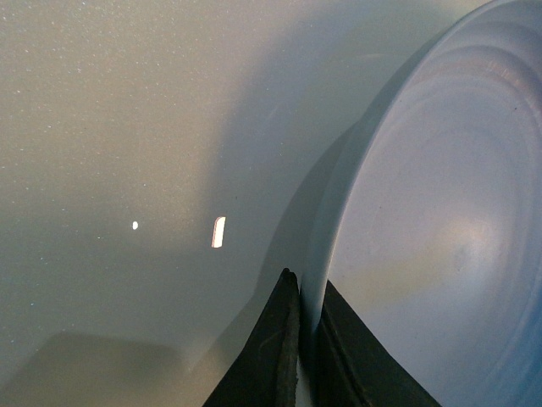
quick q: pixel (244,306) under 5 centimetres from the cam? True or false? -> false
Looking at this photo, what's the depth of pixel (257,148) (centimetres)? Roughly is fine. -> It's about 11 centimetres away.
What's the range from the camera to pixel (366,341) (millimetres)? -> About 72 millimetres from the camera.
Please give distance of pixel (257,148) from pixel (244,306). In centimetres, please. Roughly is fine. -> Just about 5 centimetres.
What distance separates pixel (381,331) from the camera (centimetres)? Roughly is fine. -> Around 13 centimetres.
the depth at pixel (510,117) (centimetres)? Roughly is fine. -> I'd say 15 centimetres.
